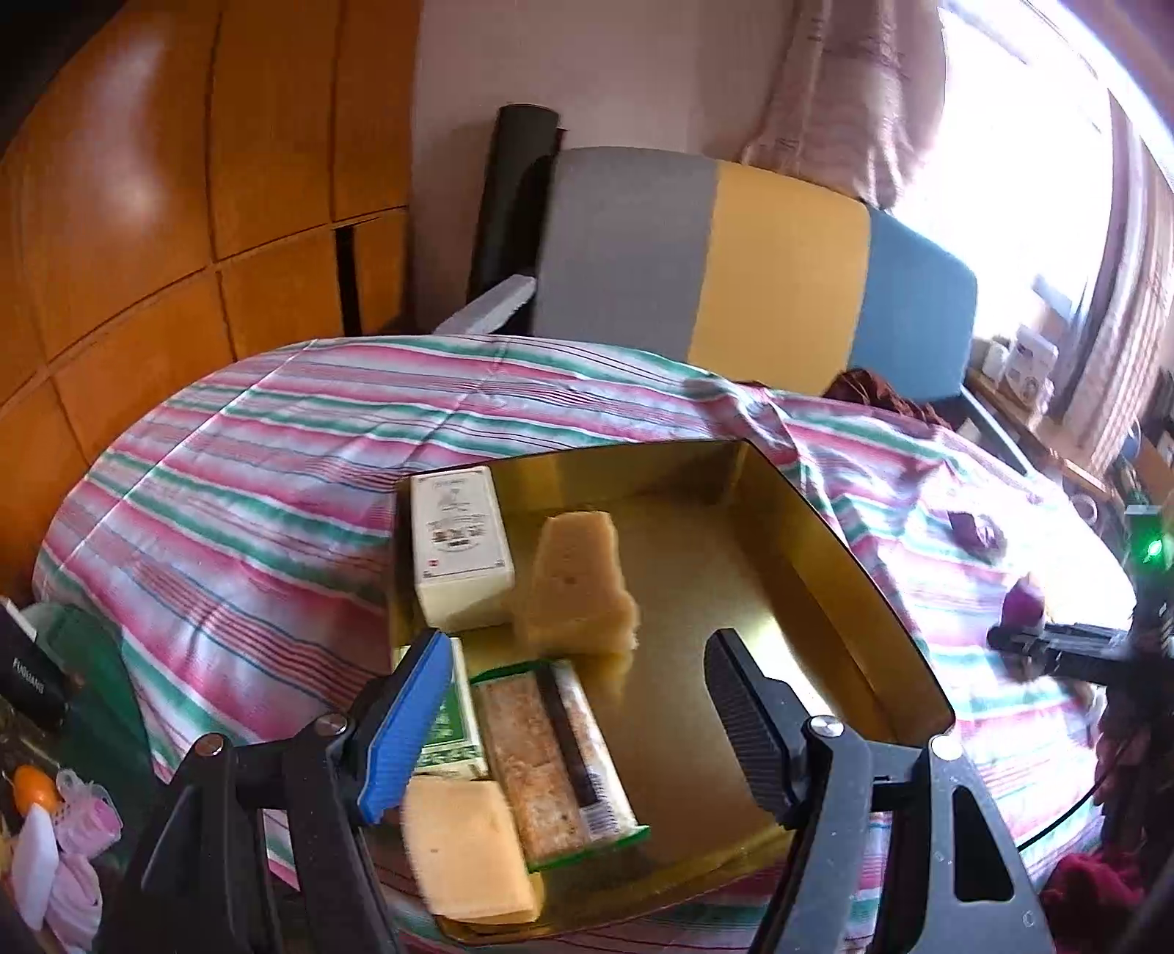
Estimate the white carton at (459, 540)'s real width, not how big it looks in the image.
6 centimeters
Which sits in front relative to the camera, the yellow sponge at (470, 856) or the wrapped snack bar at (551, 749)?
The yellow sponge
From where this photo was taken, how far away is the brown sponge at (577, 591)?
23 centimeters
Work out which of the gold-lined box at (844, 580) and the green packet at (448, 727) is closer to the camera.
The green packet
